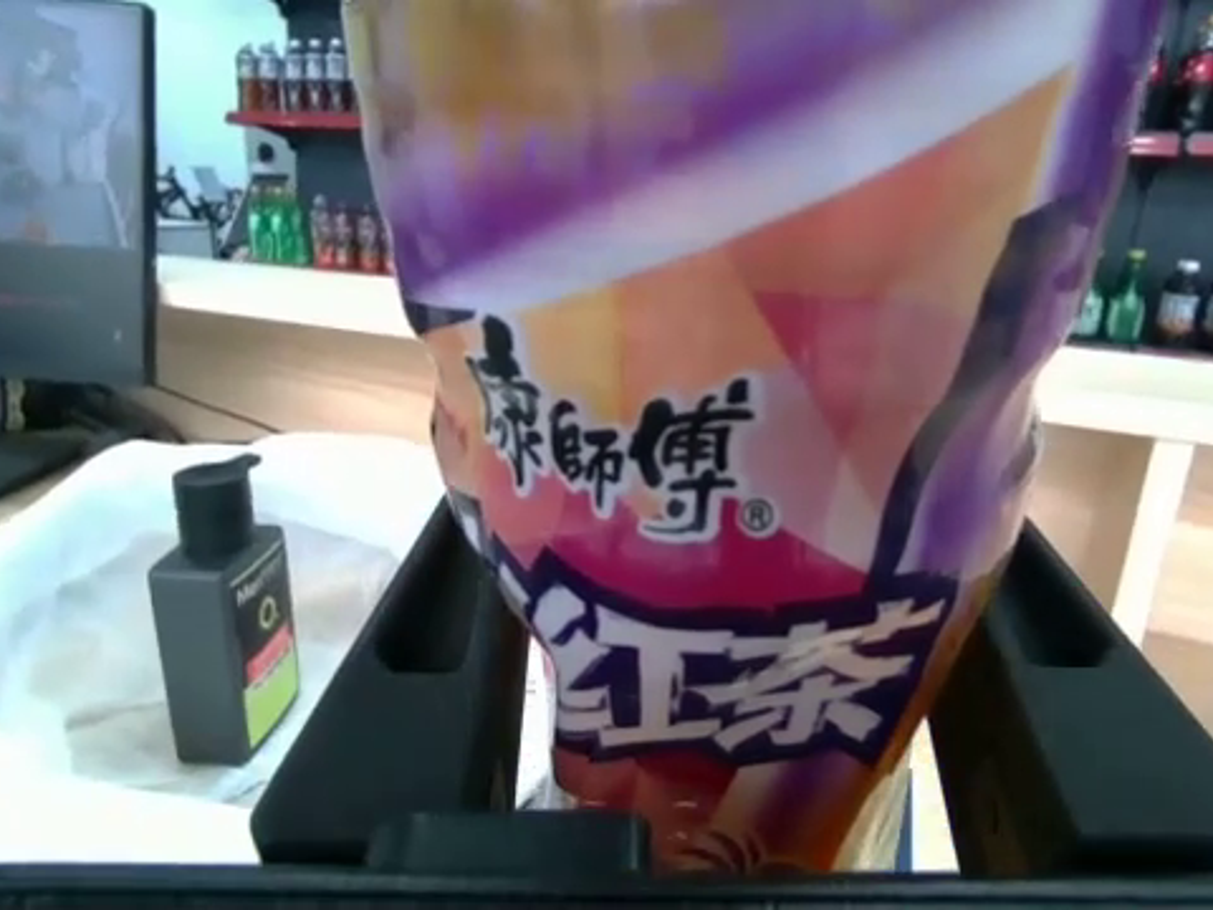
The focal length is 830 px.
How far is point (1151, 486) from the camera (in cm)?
41.4
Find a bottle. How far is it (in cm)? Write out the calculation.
Location: (221, 580)
Edge pixels: (203, 466), (245, 759)
Apparent size = sqrt((245 - 203)^2 + (759 - 466)^2) = 296 px
True size: about 13.7 cm
Distance = focal length * true size / apparent size = 830 * 13.7 / 296 = 38.4 cm
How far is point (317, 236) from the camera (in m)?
2.16
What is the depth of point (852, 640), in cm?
7.3
